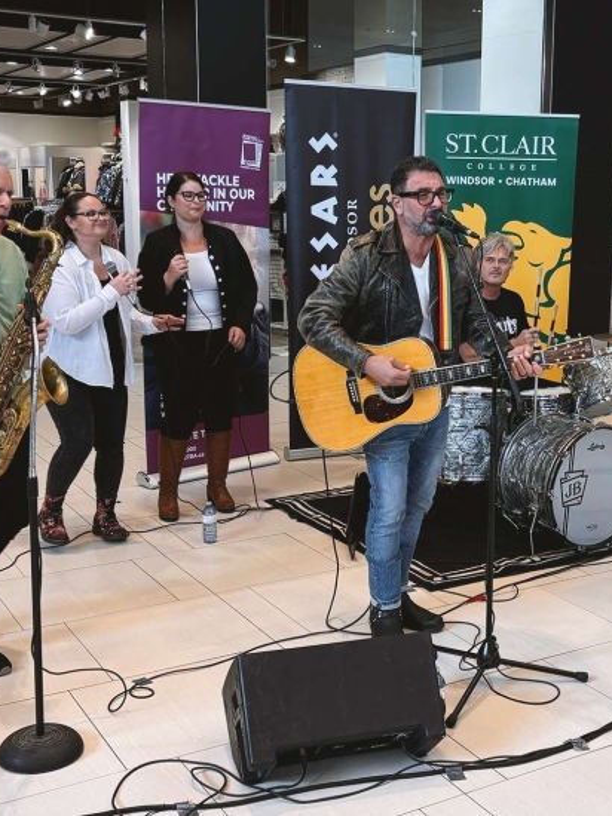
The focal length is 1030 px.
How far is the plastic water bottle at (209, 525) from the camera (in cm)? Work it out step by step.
Edge pixels: (208, 501), (210, 544)
Real span parallel to the image plane ~ 20.8 cm
Span in pixels = sqrt((210 - 208)**2 + (544 - 501)**2) = 43 px
Depth = focal length * real span / span in pixels = 1030 * 20.8 / 43 = 498.2 cm
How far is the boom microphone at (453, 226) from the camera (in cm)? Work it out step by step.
Edge pixels: (431, 214), (481, 237)
Real span parallel to the image plane ~ 16.6 cm
Span in pixels = sqrt((481 - 431)**2 + (237 - 214)**2) = 55 px
Depth = focal length * real span / span in pixels = 1030 * 16.6 / 55 = 310.9 cm
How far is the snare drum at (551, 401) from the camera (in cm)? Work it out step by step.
Edge pixels: (522, 399), (574, 399)
Real span parallel to the image plane ~ 26.5 cm
Span in pixels = 574 - 522 = 52 px
Depth = focal length * real span / span in pixels = 1030 * 26.5 / 52 = 524.9 cm
